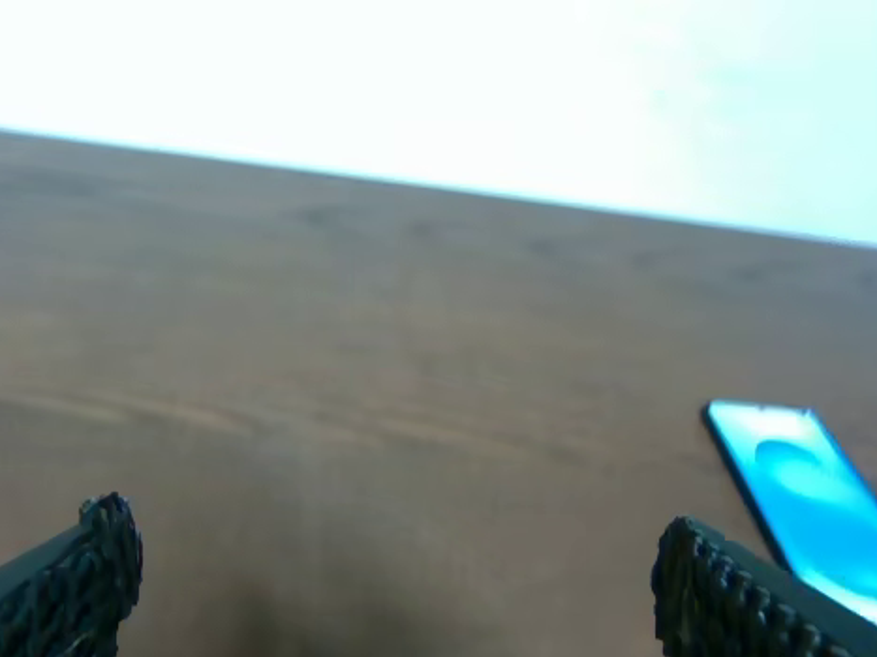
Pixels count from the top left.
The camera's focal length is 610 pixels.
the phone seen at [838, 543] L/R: right
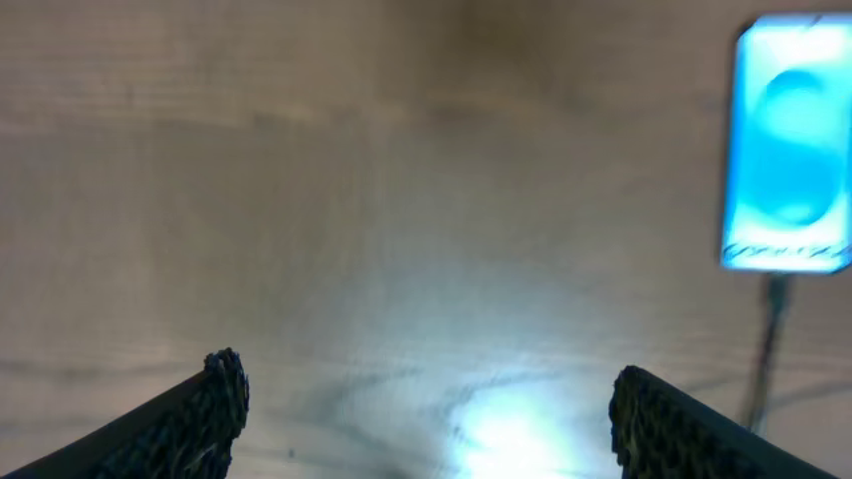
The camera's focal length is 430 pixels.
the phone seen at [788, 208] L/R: right
